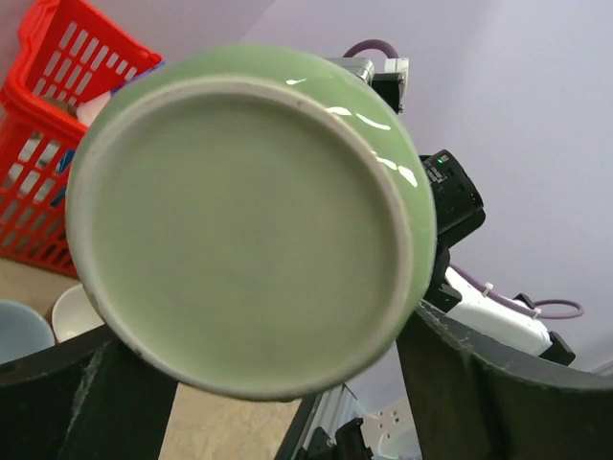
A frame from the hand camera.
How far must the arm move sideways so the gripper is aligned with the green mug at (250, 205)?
Left 0.5 cm
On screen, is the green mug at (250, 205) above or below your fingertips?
Above
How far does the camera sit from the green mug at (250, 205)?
7.5 cm
